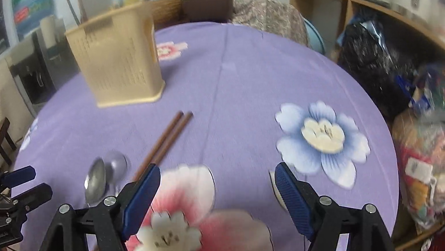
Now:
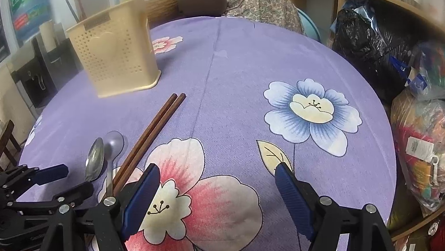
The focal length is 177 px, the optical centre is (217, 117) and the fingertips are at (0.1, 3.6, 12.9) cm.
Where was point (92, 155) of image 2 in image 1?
[92, 178]
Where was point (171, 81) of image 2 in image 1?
[176, 95]
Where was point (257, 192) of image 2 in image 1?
[269, 228]
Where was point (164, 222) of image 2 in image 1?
out of view
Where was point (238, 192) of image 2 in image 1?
[250, 227]
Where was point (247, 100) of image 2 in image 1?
[258, 124]
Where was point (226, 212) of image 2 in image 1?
[237, 246]
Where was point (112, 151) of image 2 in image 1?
[114, 173]
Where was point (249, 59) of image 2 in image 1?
[258, 74]
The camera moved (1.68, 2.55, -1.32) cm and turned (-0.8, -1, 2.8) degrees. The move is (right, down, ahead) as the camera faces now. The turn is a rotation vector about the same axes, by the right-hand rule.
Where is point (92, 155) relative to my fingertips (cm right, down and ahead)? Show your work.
Same point in image 1: (92, 178)
Lens distortion: too large to triangulate
Depth ≈ 16.6 cm
Right of the camera ≈ -14.7 cm
Down from the camera ≈ 4.5 cm
From the fingertips = (right, down, depth) - fingertips = (-14.7, 4.5, 16.6) - (0.1, 3.6, 12.9) = (-14.8, 0.9, 3.7) cm
Between the fingers? no
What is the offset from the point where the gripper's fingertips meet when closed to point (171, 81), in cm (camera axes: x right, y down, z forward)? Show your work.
Same point in image 1: (176, 95)
Lens distortion: small
Corrected for the turn = (176, 95) rotated by (0.8, 1, -2.8) degrees = (178, 95)
Parallax in y = 95 - 81 = 14 px
Pixels from centre = 95 - 117 = -22 px
Depth = (focal length * move down - pixels from centre * move ahead) / parallax = (177 * 2.55 - (-22) * (-1.32)) / 14 = (451.35 - 29.04) / 14 = 422.31 / 14 = 30.2 cm
Right of the camera ≈ -8.2 cm
Down from the camera ≈ -6.3 cm
From the fingertips = (right, down, depth) - fingertips = (-8.2, -6.3, 30.2) - (0.1, 3.6, 12.9) = (-8.3, -9.9, 17.3) cm
Between the fingers? no
